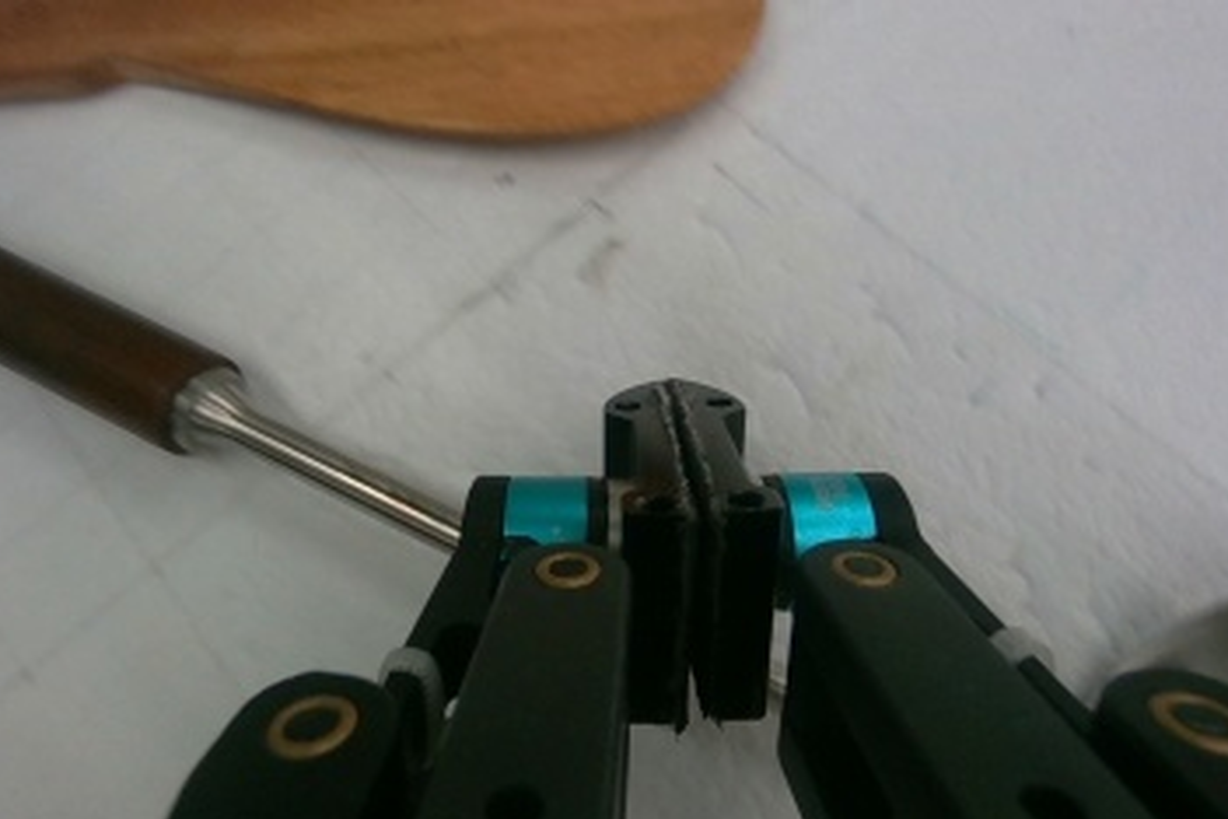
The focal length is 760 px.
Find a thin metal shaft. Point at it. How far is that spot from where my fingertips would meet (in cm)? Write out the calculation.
Where the fingertips would meet: pixel (649, 462), depth: about 11.2 cm
Thin metal shaft: pixel (215, 411), depth: about 11.9 cm
Forward = object depth - fingertip depth = 11.9 - 11.2 = 0.7 cm
Right of the fingertips: about -6.7 cm
Down from the fingertips: about -0.8 cm
Distance = sqrt(forward^2 + right^2 + down^2) = sqrt(0.7^2 + (-6.7)^2 + (-0.8)^2) = 6.8 cm
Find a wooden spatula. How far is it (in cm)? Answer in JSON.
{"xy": [477, 68], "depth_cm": 13.9}
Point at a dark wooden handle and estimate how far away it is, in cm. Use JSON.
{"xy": [106, 358], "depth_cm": 11.8}
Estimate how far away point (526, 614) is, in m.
0.062
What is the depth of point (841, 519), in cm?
7.5
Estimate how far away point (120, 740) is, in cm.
11.2
